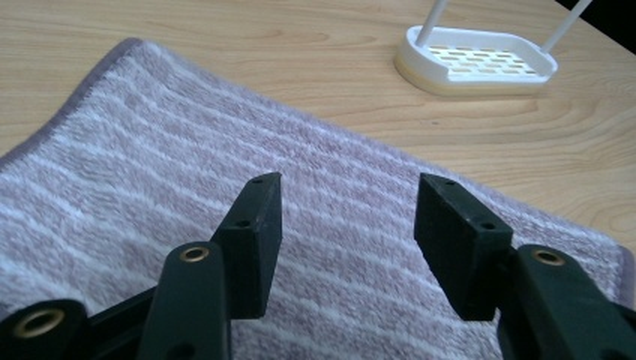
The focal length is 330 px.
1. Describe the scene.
A striped, greyish-purple fuzzy cloth lies on a light wood-grain surface. Behind it is a white plastic item with a slotted base and thin uprights. Two dark gripper fingers reach in from the bottom of the view.
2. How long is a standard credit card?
About 8.6 cm
3. Which sits closer to the camera, the point at (x=530, y=237) or the point at (x=39, y=192), in this frame?
The point at (x=39, y=192)
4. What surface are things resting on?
A light wood-grain surface
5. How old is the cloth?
I can't tell the cloth's age from a photo.
